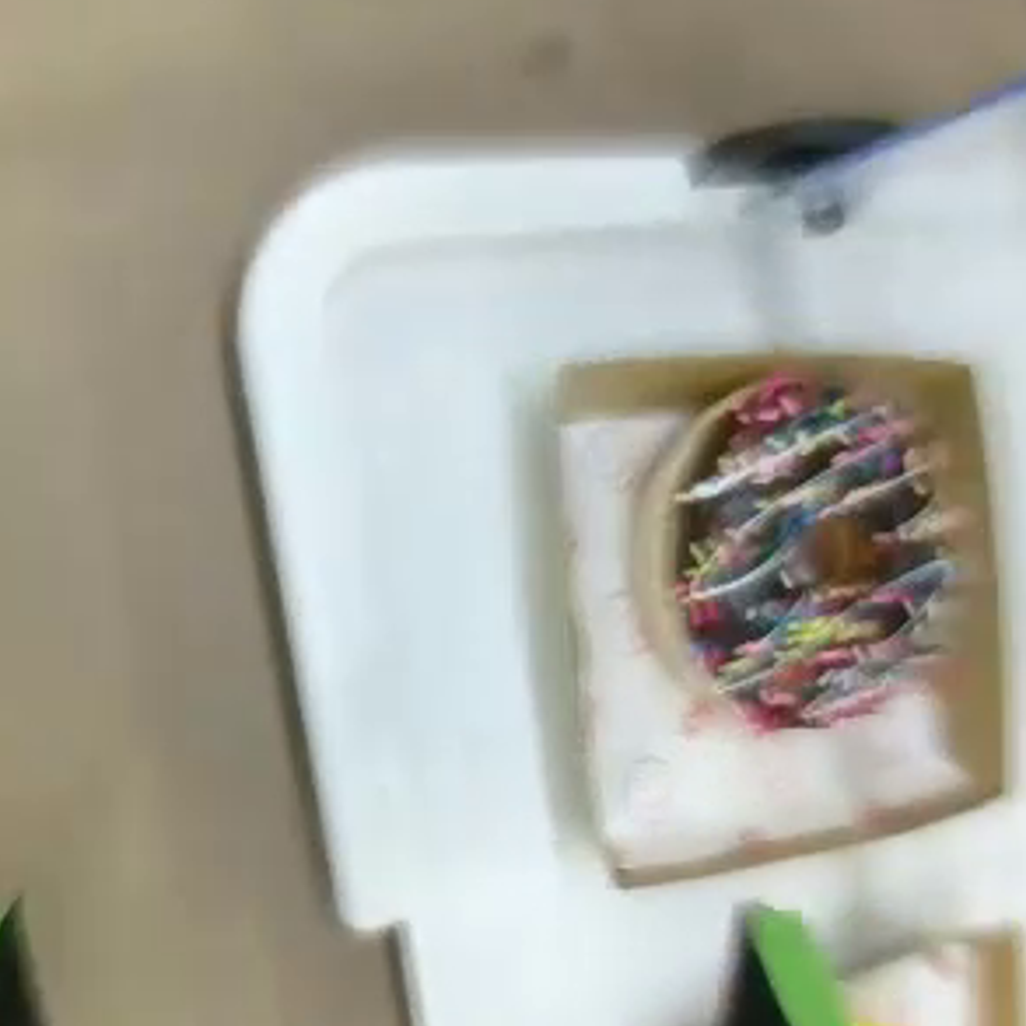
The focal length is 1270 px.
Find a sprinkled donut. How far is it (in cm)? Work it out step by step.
Pixel: (817, 576)
Endpoints: (814, 383), (814, 726)
Span in pixels = 726 - 383 = 343 px
Actual span ≈ 9.0 cm
Depth = focal length * actual span / span in pixels = 1270 * 9.0 / 343 = 33.3 cm
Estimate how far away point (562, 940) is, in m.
0.322
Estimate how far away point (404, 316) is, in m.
0.310
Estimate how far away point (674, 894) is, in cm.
33.3
